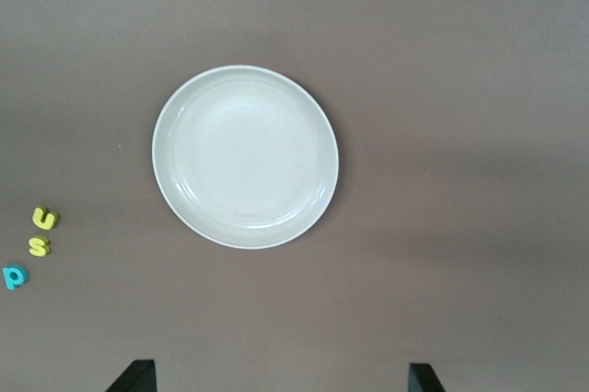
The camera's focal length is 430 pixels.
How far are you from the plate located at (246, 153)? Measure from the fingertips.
Approx. 341 mm.

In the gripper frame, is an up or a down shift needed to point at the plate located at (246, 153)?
Up.

